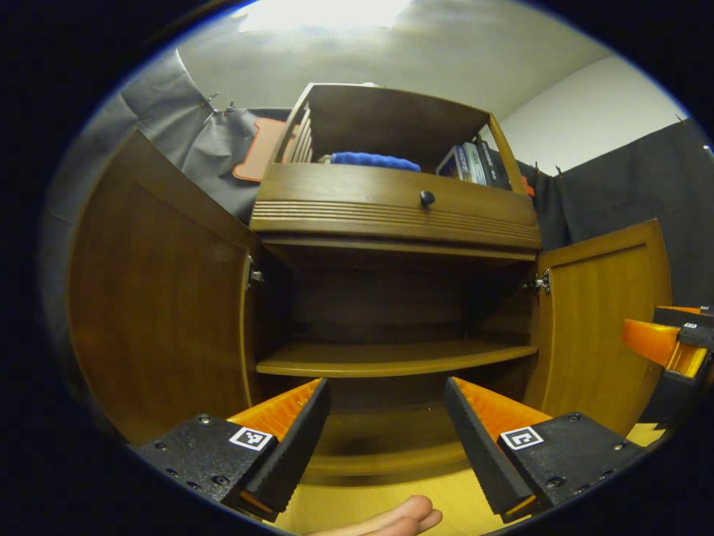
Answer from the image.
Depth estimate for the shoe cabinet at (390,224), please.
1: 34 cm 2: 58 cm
1

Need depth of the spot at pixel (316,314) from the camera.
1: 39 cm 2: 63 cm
2

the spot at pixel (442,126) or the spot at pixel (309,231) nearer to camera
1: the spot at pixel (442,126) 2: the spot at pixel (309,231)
2

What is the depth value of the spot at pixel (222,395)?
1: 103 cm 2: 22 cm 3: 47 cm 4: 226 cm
2

